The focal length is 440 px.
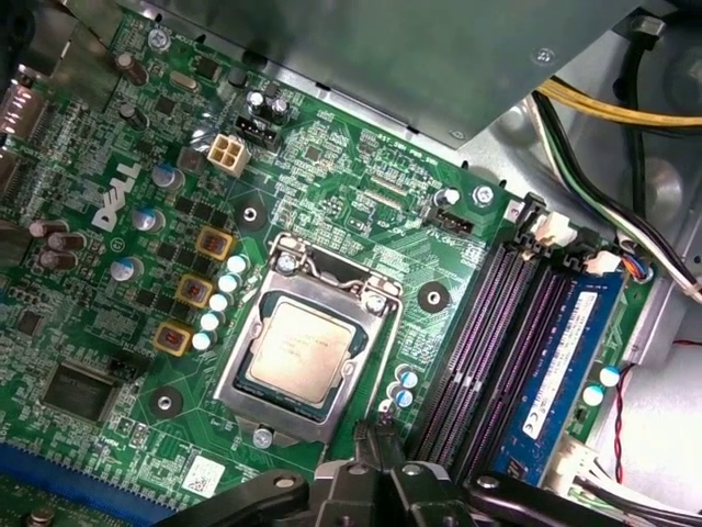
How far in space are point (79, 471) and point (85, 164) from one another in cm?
11.1

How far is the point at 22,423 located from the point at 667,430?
26.1 centimetres

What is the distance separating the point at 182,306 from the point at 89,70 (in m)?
0.084

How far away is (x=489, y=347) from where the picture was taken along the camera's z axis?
0.162 meters

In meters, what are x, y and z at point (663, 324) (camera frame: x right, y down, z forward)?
(0.130, 0.023, 0.179)

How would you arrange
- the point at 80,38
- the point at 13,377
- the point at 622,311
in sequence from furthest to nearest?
the point at 622,311 > the point at 13,377 > the point at 80,38

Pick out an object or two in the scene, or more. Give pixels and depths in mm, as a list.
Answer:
- cpu [297, 354]: 156 mm
- blue memory module [565, 351]: 148 mm
- green motherboard [362, 210]: 164 mm

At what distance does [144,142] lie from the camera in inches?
6.15

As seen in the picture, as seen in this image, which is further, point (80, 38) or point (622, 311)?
point (622, 311)

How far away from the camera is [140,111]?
0.157 metres

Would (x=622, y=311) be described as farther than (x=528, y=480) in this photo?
Yes

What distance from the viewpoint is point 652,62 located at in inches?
7.27

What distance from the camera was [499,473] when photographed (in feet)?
0.352

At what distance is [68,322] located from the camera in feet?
0.507

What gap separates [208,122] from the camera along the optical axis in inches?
6.26

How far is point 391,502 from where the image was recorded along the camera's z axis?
0.326 ft

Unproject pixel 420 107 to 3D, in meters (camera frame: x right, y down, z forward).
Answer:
(0.025, -0.058, 0.154)
